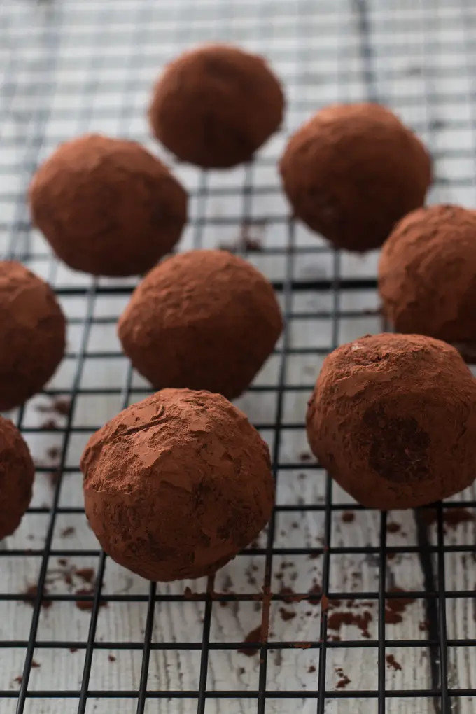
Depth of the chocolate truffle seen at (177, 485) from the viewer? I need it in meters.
0.227 m

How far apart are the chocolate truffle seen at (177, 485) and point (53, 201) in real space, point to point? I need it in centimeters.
8.0 cm

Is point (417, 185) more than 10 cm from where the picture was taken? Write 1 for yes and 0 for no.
1

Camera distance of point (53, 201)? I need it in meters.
0.283 m

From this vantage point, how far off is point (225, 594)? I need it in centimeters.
24.9 cm

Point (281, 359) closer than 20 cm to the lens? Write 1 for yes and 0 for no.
0

